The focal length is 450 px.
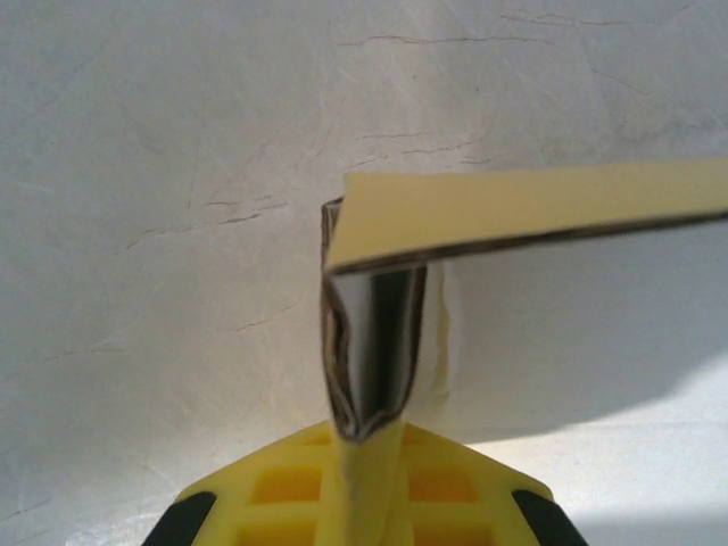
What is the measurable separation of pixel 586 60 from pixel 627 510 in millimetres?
167

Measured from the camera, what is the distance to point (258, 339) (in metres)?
0.117

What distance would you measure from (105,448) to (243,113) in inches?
3.47

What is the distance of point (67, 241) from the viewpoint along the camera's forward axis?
100 mm

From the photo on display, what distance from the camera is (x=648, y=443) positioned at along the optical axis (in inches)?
6.78

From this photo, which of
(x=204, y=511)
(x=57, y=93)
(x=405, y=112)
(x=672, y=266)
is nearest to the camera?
(x=204, y=511)

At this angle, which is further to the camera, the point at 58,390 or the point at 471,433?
the point at 471,433

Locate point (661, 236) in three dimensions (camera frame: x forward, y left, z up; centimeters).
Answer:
(16.0, -11.0, 1.4)

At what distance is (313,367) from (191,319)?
3.5cm

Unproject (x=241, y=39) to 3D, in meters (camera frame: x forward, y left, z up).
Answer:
(0.111, 0.029, 0.059)

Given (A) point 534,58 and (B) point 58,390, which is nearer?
(B) point 58,390

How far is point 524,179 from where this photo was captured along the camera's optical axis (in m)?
0.143

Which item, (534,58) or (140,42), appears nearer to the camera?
(140,42)

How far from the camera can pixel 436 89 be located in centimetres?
13.1

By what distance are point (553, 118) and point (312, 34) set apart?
83mm

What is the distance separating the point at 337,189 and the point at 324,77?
3.0cm

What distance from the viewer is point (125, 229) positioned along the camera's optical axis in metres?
0.104

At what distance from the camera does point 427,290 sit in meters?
0.127

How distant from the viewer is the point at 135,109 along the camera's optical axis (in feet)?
0.339

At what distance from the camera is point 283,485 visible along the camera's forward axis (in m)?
0.071

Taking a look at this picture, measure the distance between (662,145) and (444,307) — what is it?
112mm

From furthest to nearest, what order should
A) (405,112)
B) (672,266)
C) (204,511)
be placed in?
(672,266)
(405,112)
(204,511)

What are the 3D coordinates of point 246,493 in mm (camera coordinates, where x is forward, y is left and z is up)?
(65, 16, -32)
